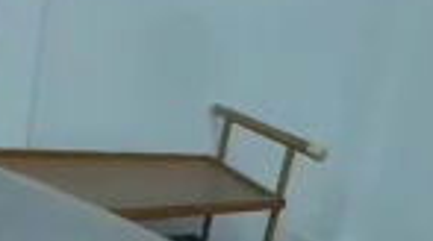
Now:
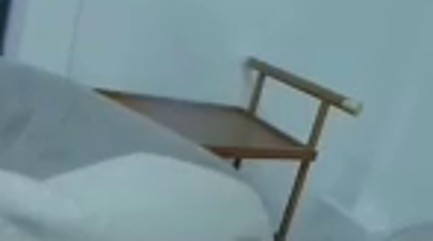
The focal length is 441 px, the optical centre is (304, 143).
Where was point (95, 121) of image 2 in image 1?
[35, 217]
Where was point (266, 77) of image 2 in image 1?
[232, 124]
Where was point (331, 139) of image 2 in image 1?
[299, 185]
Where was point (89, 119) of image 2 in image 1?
[29, 214]
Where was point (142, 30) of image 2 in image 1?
[103, 83]
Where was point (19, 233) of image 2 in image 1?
out of view
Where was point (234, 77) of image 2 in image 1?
[203, 123]
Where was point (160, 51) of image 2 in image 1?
[123, 102]
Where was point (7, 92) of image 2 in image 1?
out of view
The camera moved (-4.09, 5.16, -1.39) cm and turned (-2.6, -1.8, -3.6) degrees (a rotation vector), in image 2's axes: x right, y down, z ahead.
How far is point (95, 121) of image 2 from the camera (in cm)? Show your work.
Match in image 1: (35, 217)
Lens distortion: too large to triangulate
Depth by eye ≈ 36.0 cm
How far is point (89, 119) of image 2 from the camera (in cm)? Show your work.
Match in image 1: (29, 214)
Lens distortion: too large to triangulate
Depth by eye ≈ 35.9 cm
